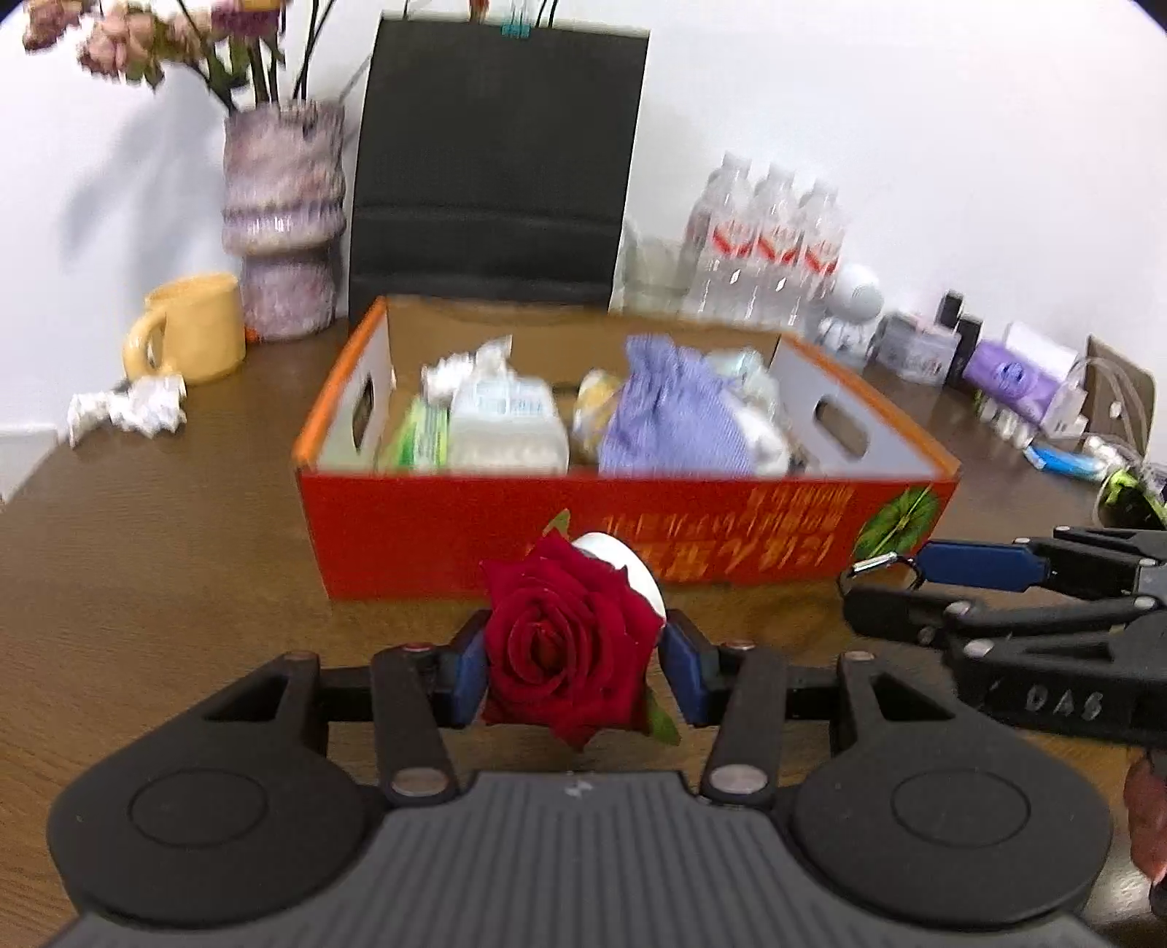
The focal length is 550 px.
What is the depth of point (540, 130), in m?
0.414
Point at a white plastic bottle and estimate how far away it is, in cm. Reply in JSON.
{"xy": [715, 297], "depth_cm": 60.5}
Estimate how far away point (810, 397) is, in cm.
39.3
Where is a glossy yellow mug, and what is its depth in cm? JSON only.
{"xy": [196, 317], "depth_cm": 35.6}
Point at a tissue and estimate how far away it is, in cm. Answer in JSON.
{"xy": [147, 409], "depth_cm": 30.9}
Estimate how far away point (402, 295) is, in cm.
47.3
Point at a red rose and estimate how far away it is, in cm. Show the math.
Pixel: (569, 630)
Endpoints: (487, 623), (649, 659)
Span in the image = sqrt((649 - 487)^2 + (659 - 623)^2) = 166 px
Actual span ≈ 4.0 cm
Depth = focal length * actual span / span in the image = 550 * 4.0 / 166 = 13.3 cm
